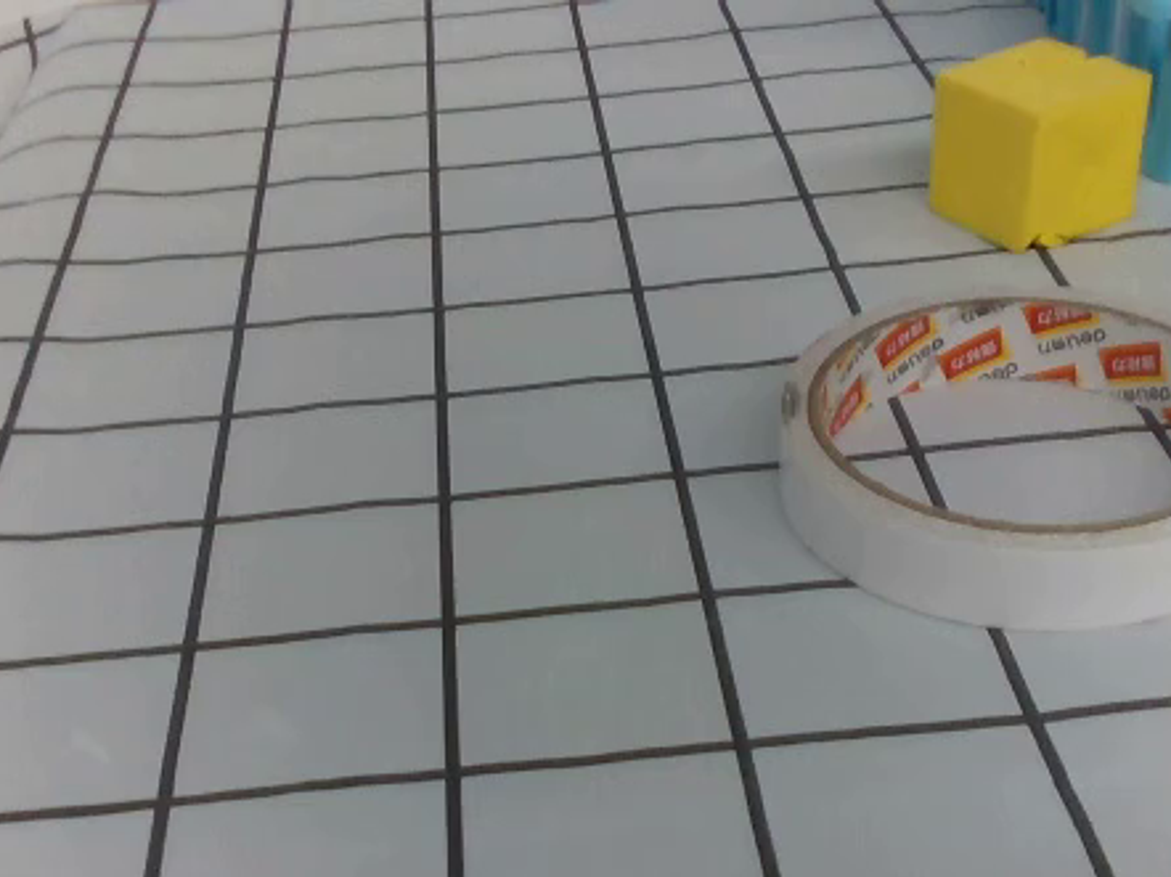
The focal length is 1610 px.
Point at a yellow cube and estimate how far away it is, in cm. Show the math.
Location: (1039, 139)
Endpoints: (933, 134), (1139, 155)
Size in the image = √((1139 − 933)² + (155 − 134)²) = 207 px
True size ≈ 4.8 cm
Distance from the camera = focal length × true size ÷ size in the image = 1610 × 4.8 ÷ 207 = 37.3 cm
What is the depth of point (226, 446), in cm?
35.5
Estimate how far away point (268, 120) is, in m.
0.499
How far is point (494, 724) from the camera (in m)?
0.278
